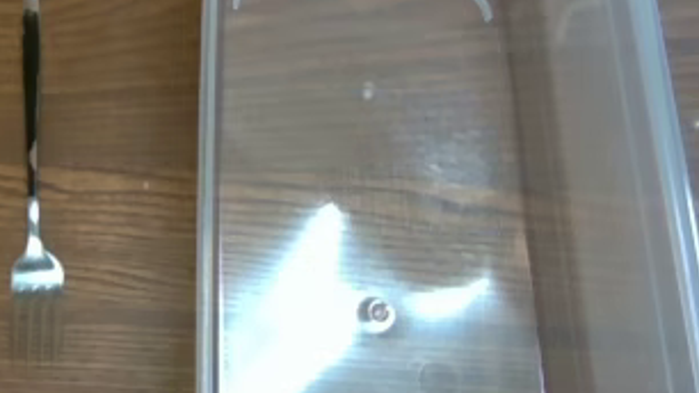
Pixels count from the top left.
In camera coordinates, the spot at (x=501, y=101) has a depth of 0.43 m.
Between the spot at (x=588, y=117) and the spot at (x=352, y=17), the distance is 0.13 m.
The depth of the spot at (x=174, y=30) is 0.40 m.
distance from the spot at (x=501, y=101) to the spot at (x=46, y=291) is roughly 0.26 m
The spot at (x=174, y=30) and the spot at (x=103, y=382) are 0.19 m apart.
The range from the camera to the spot at (x=588, y=117) is 0.38 m.
